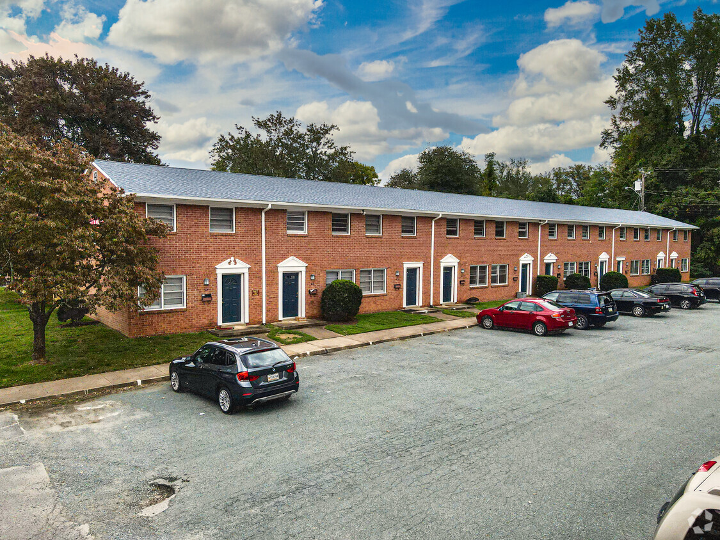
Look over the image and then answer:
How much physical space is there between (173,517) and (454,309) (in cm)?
2167

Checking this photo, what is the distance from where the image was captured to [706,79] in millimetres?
54625

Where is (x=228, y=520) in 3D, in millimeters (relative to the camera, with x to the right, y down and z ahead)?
(-1739, 3304, 5953)

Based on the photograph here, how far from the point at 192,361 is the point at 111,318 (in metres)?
10.5

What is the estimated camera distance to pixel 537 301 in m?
20.5

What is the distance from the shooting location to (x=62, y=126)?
3578 centimetres

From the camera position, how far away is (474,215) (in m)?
28.4

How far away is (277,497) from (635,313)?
26.3m

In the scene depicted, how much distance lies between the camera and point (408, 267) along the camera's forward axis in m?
26.1

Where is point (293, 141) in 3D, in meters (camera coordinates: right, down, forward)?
(-7.91, -15.33, 53.66)

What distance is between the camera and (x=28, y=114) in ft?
108

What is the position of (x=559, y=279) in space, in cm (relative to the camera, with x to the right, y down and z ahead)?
(1539, 77, 3491)

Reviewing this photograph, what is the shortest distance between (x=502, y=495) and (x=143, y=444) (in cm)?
645

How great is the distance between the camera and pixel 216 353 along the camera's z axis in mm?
10930

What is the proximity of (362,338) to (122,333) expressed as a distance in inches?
381

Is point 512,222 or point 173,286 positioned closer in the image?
point 173,286

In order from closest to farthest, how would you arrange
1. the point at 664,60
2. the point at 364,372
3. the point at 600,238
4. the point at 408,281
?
the point at 364,372 < the point at 408,281 < the point at 600,238 < the point at 664,60

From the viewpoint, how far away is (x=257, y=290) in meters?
20.3

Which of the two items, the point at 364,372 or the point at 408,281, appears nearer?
the point at 364,372

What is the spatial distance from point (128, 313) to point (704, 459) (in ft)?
57.6

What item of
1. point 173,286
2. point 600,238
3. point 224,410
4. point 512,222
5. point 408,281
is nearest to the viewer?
point 224,410

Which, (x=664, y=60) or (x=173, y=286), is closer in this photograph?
(x=173, y=286)

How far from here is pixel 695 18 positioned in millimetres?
53406
